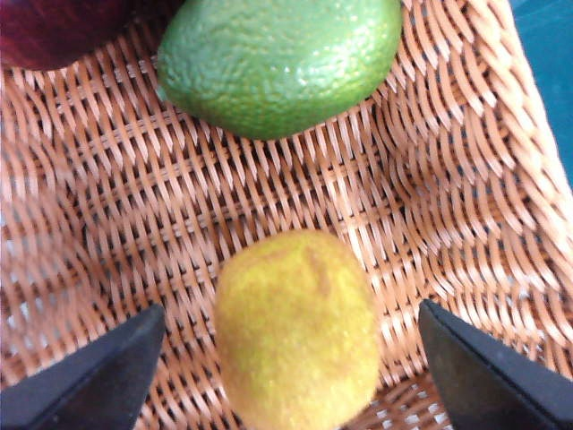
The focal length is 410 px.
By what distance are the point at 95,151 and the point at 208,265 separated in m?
0.065

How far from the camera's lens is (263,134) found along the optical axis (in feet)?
0.460

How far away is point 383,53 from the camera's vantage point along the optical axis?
0.424 feet

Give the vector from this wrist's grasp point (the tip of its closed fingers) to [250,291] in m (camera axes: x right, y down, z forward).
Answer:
(-0.014, -0.006, 0.002)

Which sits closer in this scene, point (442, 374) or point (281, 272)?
point (442, 374)

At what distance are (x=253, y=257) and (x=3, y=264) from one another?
0.082 metres

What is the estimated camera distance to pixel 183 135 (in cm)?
16.9

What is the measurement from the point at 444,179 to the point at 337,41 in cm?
6.5

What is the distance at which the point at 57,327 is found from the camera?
0.144 meters

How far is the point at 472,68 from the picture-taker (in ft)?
0.421

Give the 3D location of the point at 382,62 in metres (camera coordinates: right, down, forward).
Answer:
(0.029, -0.049, 0.131)

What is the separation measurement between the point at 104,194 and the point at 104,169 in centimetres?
1.0

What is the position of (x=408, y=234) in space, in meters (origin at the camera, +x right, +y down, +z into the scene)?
(0.049, 0.008, 0.174)

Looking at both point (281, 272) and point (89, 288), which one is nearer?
point (281, 272)

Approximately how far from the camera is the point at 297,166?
0.172 meters

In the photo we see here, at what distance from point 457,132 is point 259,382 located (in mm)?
105

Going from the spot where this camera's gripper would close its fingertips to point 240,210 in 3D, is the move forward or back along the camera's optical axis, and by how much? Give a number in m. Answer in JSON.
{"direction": "forward", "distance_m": 0.047}

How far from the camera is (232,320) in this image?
12.8 centimetres

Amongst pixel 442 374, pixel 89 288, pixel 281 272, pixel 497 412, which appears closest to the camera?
pixel 497 412

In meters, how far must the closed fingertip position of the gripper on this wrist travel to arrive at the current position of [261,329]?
0.011

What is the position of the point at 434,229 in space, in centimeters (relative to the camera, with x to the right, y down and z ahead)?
(5.7, 0.6, 16.3)

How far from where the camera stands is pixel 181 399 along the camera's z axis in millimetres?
170

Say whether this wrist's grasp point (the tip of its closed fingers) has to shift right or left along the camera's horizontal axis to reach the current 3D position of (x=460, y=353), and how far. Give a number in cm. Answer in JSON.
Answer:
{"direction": "right", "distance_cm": 3.8}

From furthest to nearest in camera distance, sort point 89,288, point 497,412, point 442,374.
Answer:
point 89,288, point 442,374, point 497,412

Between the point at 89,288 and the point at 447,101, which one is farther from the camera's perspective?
the point at 89,288

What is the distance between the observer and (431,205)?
162 mm

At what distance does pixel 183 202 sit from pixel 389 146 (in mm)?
89
